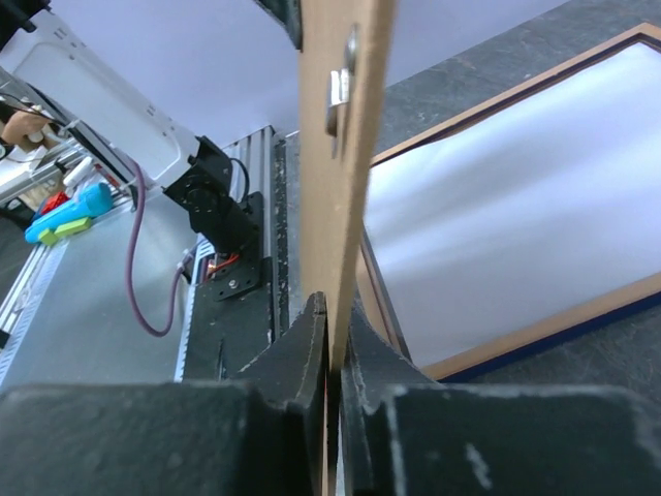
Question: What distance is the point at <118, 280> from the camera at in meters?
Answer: 0.722 m.

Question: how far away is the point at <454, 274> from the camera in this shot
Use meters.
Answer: 0.442 m.

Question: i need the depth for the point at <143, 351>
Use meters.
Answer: 0.575 m.

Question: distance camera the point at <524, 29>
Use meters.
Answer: 0.685 m.

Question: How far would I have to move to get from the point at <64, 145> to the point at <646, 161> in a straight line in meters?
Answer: 1.416 m.

